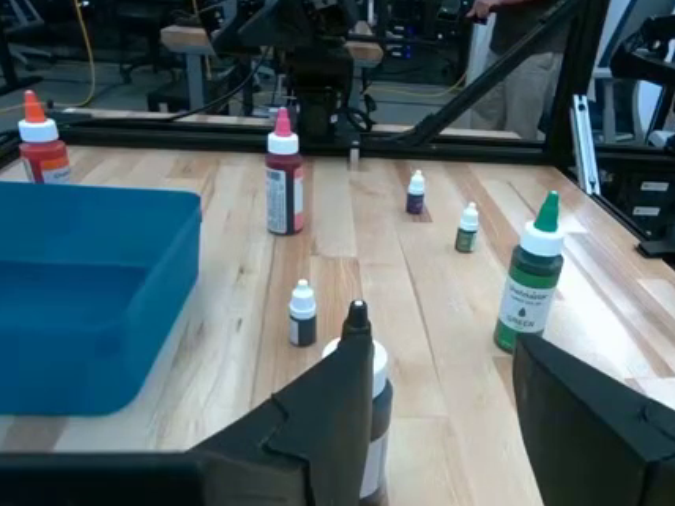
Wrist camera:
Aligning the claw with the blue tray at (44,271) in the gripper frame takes 29.8 cm to the left and 8.5 cm down.
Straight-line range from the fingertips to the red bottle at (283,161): 40.1 cm.
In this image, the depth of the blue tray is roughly 40.8 cm.
